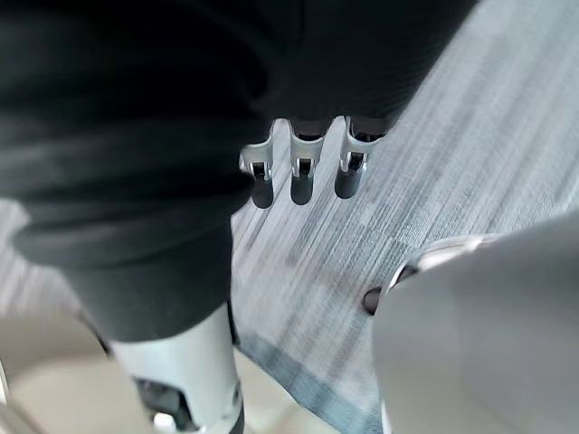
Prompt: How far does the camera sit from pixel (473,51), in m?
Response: 0.551 m.

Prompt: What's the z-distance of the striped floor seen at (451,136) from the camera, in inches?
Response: 21.4 in.

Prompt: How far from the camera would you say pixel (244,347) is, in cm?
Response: 63.2 cm.

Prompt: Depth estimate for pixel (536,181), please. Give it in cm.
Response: 49.1 cm.

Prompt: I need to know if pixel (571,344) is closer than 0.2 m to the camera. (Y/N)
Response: Y.

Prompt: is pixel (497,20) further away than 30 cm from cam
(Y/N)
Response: Y.

